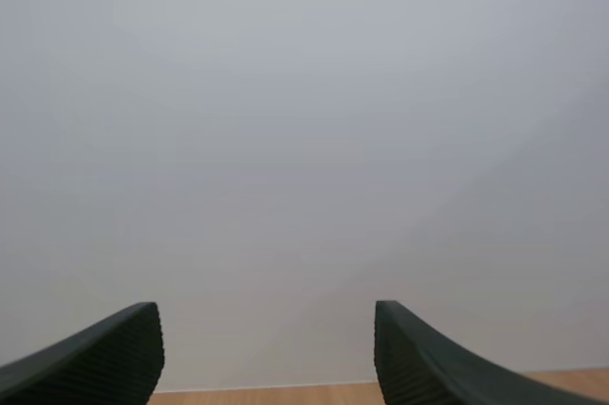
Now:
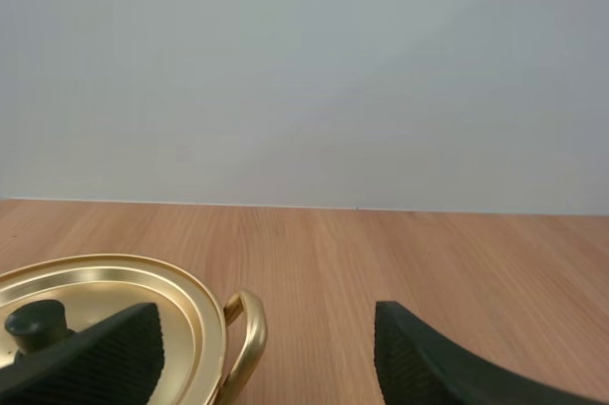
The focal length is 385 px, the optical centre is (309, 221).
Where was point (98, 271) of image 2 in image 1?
out of view
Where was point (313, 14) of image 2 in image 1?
[314, 223]
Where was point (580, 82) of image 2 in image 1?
[552, 247]
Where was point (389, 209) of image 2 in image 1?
hidden
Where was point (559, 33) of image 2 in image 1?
[521, 214]
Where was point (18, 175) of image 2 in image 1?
hidden
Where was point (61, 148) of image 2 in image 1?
hidden
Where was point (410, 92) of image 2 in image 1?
[405, 273]
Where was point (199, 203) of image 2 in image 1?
[222, 389]
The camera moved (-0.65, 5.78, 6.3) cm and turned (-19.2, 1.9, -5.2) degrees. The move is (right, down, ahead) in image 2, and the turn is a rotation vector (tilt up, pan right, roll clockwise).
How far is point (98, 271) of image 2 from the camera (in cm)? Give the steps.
In image 1: out of view, so can't triangulate
Depth by eye ≈ 23.1 cm
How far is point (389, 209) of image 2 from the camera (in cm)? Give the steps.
In image 1: hidden, so can't triangulate
Depth by eye ≈ 51.7 cm
